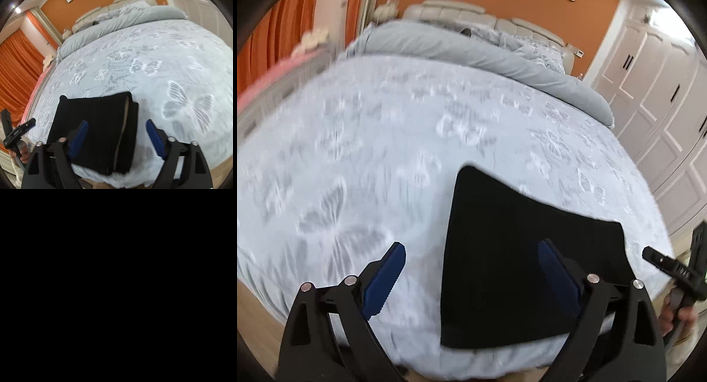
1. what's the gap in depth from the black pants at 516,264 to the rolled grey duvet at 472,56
about 549 mm
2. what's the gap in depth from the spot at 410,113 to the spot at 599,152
about 190 mm
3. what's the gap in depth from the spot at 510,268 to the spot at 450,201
about 70 mm
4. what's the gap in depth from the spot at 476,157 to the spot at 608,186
about 93 mm
